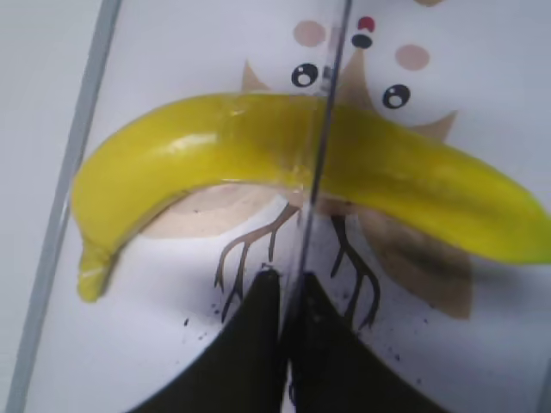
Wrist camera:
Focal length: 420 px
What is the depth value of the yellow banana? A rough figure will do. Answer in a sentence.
Its depth is about 6 in.
